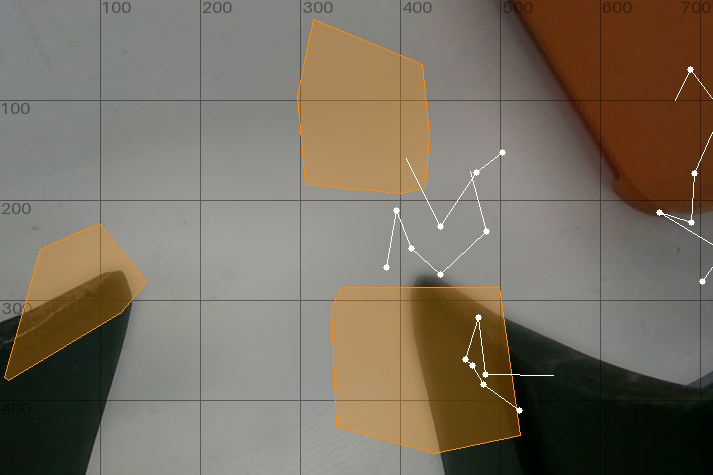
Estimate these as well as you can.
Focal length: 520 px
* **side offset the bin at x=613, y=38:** 27cm to the right
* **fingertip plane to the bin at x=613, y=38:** 30cm
